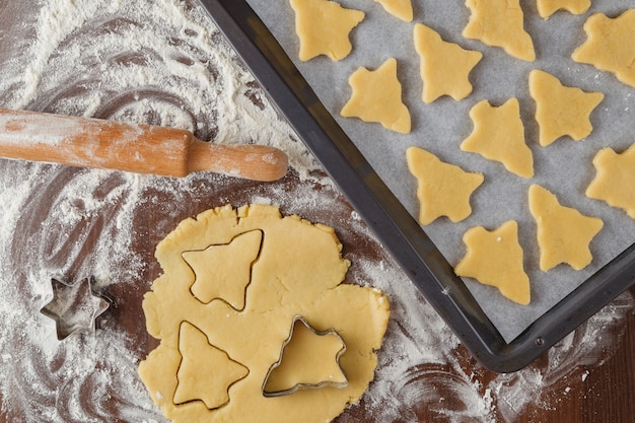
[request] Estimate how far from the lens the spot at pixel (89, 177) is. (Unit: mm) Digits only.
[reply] 746
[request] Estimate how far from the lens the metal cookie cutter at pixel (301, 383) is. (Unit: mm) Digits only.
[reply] 728
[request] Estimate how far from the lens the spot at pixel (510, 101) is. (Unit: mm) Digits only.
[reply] 688
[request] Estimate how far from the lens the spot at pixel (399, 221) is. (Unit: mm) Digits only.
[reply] 691
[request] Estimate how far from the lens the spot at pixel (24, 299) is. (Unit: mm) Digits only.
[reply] 752
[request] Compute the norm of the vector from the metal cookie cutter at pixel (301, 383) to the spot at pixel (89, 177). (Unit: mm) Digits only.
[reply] 246
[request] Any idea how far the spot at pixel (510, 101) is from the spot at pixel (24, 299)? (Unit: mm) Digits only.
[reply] 432
